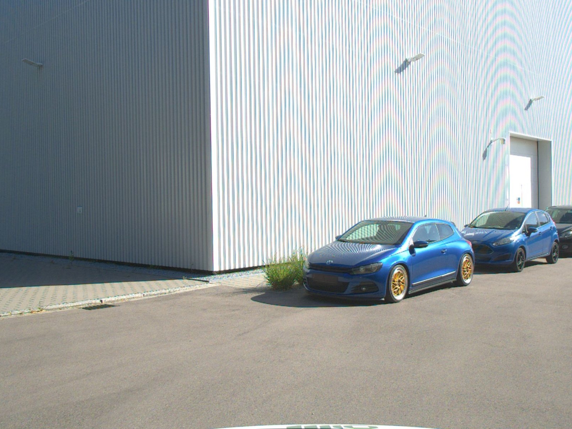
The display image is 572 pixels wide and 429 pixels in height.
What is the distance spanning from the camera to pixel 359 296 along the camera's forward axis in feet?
30.8

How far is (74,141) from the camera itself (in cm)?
1746

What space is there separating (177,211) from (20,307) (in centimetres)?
486

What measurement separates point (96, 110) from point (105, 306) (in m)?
8.12

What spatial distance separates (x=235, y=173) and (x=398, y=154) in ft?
22.8

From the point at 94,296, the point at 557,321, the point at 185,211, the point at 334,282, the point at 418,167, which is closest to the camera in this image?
the point at 557,321

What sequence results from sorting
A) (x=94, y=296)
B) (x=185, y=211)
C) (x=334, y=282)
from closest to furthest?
1. (x=334, y=282)
2. (x=94, y=296)
3. (x=185, y=211)

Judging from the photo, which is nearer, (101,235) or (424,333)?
(424,333)

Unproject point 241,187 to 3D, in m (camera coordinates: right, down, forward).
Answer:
(-1.04, -0.61, 13.61)

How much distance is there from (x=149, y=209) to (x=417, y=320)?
28.3 ft

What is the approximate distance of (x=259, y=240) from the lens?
1402 centimetres

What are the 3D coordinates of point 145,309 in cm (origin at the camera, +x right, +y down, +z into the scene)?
(-226, 145, 936)

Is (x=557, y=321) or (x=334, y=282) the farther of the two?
(x=334, y=282)

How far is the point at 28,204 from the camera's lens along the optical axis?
65.2ft

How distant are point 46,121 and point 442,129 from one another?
13396 mm

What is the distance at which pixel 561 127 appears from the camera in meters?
29.2

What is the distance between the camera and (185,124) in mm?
13673

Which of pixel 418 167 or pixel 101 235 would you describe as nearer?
pixel 101 235

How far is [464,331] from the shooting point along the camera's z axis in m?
7.50

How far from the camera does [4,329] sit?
794 cm

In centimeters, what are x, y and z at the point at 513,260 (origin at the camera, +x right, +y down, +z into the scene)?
(540, 105, 1358)

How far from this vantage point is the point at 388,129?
1803 centimetres

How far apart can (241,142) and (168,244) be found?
118 inches
